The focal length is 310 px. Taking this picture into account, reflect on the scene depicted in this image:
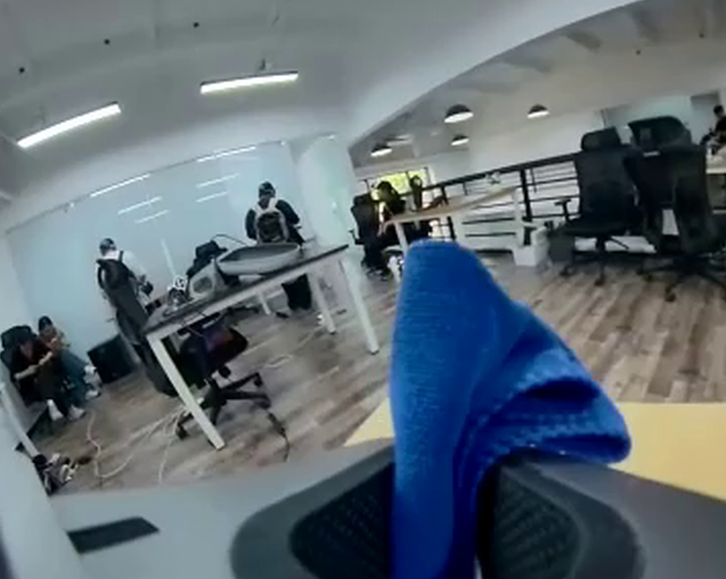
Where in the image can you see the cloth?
(463, 372)

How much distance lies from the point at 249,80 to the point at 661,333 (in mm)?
4637

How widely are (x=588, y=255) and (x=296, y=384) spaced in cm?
265.8

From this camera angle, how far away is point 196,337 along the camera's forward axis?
69.10 inches

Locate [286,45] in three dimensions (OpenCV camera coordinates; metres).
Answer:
(-1.263, -3.380, 3.796)

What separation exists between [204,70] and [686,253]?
5633 millimetres

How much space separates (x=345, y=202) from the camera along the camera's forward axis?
210.73 inches

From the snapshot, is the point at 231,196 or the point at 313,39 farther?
the point at 231,196

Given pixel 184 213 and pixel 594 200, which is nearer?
pixel 594 200

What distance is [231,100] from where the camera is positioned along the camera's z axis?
4323 millimetres

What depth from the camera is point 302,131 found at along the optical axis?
4.869 m

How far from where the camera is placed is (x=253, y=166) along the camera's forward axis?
4.748m

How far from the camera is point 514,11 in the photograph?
2047 millimetres

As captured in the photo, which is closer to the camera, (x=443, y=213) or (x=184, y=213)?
(x=443, y=213)

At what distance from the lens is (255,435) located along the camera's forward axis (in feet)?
5.569

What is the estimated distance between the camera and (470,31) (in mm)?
2532

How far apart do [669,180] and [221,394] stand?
9.426 ft

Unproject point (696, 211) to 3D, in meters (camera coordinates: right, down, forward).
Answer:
(1.685, -0.426, 0.968)
